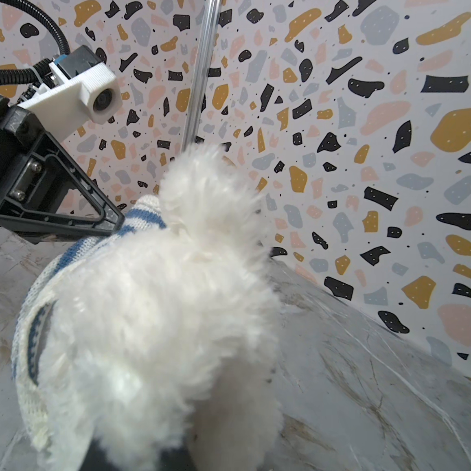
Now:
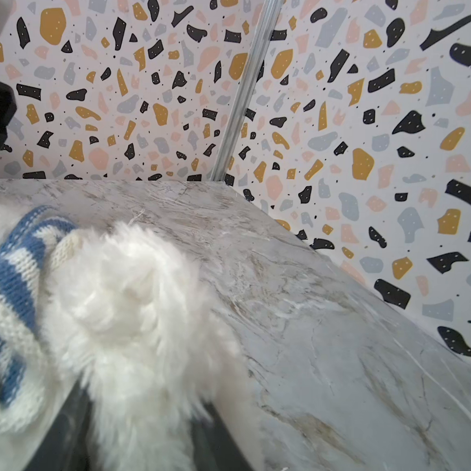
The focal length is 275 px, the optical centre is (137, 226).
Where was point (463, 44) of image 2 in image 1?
[356, 79]
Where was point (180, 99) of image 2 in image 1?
[135, 134]
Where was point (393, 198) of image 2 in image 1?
[327, 205]
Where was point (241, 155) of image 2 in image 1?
hidden
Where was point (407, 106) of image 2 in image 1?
[324, 129]
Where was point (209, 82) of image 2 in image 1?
[159, 116]
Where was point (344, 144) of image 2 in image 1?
[281, 163]
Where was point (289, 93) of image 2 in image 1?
[230, 122]
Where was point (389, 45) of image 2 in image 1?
[303, 80]
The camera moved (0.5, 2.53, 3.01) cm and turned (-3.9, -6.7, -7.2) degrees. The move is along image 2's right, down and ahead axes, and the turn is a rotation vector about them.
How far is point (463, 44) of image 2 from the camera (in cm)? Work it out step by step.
In image 1: (356, 79)
Lens distortion: small, but non-square pixels can throw off triangulation
Depth by eye ≈ 43.8 cm
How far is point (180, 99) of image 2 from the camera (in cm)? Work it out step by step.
In image 1: (135, 134)
Lens distortion: small, but non-square pixels can throw off triangulation
Depth by eye ≈ 76.8 cm
